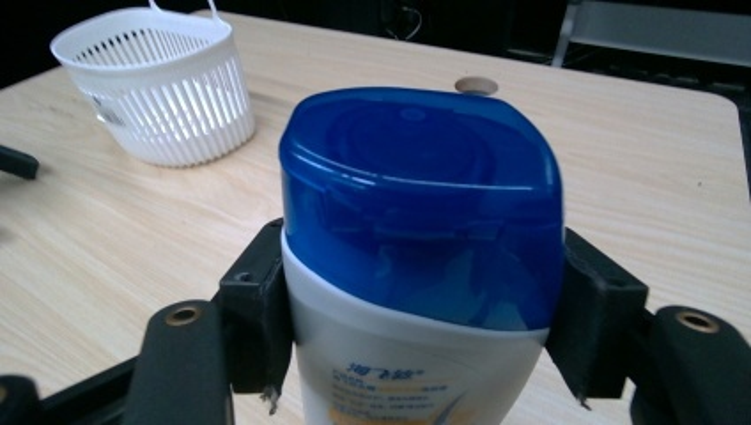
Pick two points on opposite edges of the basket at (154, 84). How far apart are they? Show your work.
Real size ≈ 12.7 cm
Edges: (93, 105), (239, 63)
Size in pixels = √((239 − 93)² + (105 − 63)²) = 152 px
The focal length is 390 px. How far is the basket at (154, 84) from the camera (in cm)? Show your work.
Distance = focal length × real size ÷ size in pixels = 390 × 12.7 ÷ 152 = 32.6 cm
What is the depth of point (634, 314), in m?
0.068
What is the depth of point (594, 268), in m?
0.073
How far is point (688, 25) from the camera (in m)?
1.242
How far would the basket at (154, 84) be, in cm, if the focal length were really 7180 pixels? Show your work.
Distance = focal length × real size ÷ size in pixels = 7180 × 12.7 ÷ 152 = 599.9 cm
